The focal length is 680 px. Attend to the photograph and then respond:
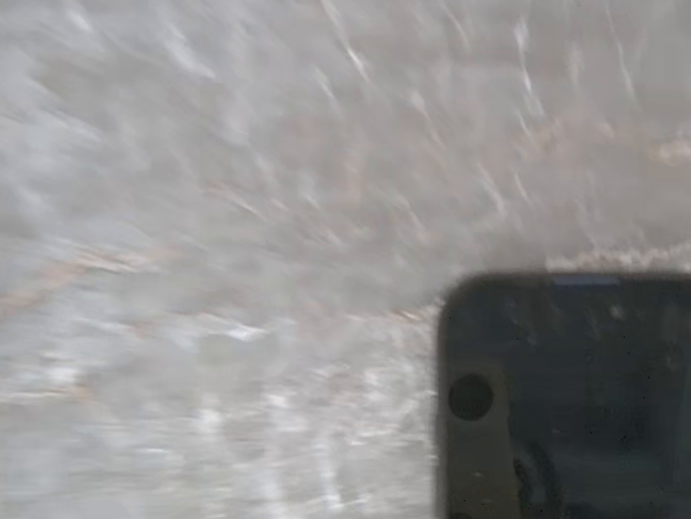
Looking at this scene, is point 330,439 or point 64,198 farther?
point 64,198

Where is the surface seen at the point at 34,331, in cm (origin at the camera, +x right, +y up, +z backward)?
(-7.4, -1.9, -19.3)

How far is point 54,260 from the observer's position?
0.195 metres

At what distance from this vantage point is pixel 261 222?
0.189 meters

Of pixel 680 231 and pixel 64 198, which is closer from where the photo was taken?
pixel 680 231

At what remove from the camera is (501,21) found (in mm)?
190

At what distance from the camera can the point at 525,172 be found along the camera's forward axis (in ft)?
0.593

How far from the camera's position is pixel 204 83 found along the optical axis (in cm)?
19.9

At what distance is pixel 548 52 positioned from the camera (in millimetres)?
186

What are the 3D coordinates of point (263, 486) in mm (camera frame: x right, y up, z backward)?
(-19, -54, -176)

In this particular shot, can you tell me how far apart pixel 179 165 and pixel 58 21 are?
0.046 meters

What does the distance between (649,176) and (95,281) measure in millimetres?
145

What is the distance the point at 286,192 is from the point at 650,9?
10.9 centimetres

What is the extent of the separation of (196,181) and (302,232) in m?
0.029

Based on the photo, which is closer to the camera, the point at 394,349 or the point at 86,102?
the point at 394,349

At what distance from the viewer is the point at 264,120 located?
0.194 m

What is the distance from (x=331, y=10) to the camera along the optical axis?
0.197 m

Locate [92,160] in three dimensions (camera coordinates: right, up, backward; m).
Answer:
(-0.060, 0.022, -0.199)

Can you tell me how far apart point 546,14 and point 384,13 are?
0.043m

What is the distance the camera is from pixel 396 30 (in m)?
0.194

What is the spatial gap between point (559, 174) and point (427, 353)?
0.187 ft
